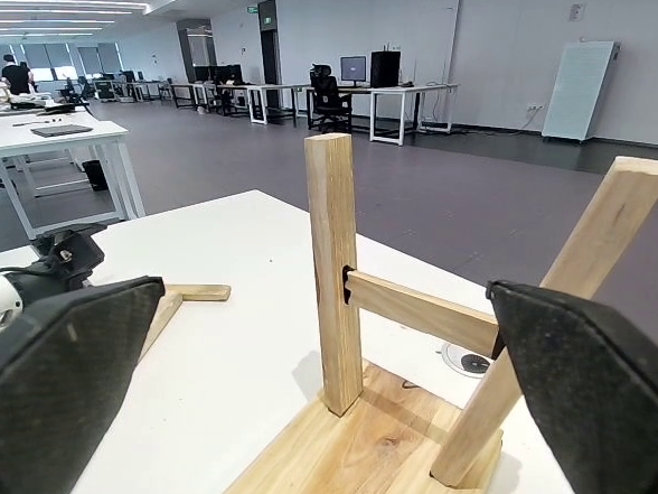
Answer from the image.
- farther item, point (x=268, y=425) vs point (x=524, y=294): Point (x=268, y=425).
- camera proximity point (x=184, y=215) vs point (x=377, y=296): Point (x=377, y=296).
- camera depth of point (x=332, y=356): 26 cm.
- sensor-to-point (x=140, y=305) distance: 9 cm.
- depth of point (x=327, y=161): 22 cm.
